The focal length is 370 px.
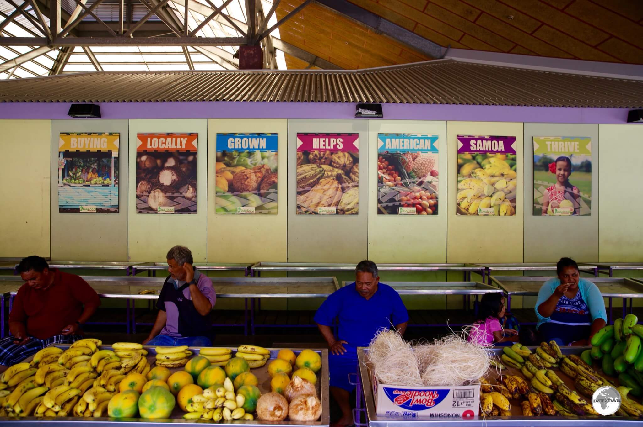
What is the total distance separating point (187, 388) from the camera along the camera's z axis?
196 cm

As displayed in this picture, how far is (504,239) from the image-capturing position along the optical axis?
625 centimetres

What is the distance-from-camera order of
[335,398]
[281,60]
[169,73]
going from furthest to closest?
[281,60]
[169,73]
[335,398]

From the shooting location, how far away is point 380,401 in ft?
5.98

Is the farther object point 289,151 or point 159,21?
point 159,21

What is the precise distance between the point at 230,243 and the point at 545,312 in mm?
4526

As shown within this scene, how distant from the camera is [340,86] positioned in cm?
656

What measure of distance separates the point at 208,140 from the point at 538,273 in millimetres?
5993

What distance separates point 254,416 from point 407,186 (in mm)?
4868

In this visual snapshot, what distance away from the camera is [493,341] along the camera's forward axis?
11.6 feet

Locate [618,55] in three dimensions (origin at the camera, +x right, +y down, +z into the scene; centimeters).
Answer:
(551, -294, 688)

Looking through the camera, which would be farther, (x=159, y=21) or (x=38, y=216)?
(x=159, y=21)

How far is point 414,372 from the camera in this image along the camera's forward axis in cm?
189

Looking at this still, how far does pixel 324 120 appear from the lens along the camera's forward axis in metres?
6.17

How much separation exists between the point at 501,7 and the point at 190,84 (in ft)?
18.4

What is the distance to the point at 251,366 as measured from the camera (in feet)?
7.91

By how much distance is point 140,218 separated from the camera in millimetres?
6172

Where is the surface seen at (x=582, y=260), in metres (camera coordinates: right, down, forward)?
(4.40, 0.80, 6.27)

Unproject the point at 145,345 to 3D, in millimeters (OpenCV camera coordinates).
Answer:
(-1246, 940, 2633)

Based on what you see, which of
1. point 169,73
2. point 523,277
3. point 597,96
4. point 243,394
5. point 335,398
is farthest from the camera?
point 169,73

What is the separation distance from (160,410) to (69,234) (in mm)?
5617

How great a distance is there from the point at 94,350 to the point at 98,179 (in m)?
4.49

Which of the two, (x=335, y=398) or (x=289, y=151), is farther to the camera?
(x=289, y=151)
